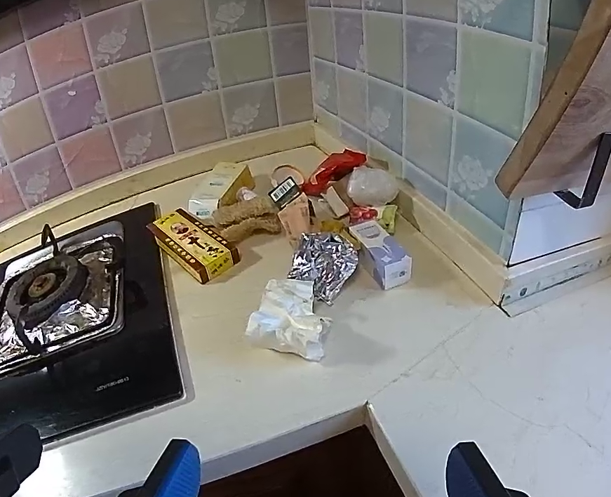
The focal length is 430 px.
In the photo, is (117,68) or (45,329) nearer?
(45,329)

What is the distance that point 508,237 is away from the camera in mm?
431

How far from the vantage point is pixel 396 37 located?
1.698 ft

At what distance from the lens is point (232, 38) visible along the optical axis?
0.73 meters

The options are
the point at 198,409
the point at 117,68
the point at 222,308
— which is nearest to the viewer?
the point at 198,409

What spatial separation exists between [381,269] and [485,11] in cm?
30.7

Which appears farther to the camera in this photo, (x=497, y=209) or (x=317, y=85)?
(x=317, y=85)

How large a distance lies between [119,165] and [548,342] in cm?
76.8

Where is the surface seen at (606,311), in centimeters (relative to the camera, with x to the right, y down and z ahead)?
(37.2, 5.8, 44.2)

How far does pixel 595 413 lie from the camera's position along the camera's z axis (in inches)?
13.09

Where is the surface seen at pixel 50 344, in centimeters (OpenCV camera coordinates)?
(-31.2, 10.1, 45.6)

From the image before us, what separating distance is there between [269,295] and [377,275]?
133 millimetres

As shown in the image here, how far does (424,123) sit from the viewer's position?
52.3cm

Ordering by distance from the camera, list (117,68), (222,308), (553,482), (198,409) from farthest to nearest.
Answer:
1. (117,68)
2. (222,308)
3. (198,409)
4. (553,482)

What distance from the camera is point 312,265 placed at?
0.48 metres

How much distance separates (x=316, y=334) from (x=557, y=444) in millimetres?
255

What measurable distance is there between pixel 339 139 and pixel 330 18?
22.9 cm

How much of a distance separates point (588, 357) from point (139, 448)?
47.1cm

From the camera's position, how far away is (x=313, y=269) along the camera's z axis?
0.48 metres

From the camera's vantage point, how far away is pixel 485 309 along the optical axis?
45.8cm

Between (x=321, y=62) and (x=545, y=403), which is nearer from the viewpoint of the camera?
(x=545, y=403)

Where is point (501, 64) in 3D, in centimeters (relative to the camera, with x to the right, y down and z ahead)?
(18.3, -18.8, 36.6)

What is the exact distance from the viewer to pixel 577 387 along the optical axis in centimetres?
36.0
